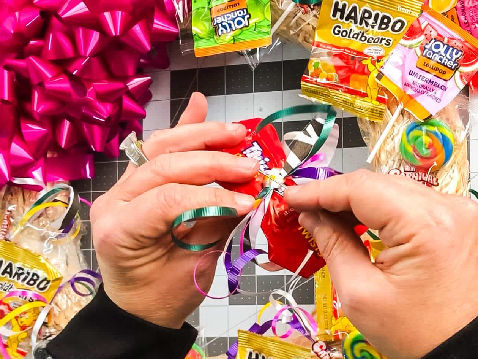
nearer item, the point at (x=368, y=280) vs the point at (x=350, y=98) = point at (x=368, y=280)
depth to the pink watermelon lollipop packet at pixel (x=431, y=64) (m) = 0.43
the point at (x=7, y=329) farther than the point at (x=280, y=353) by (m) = 0.08
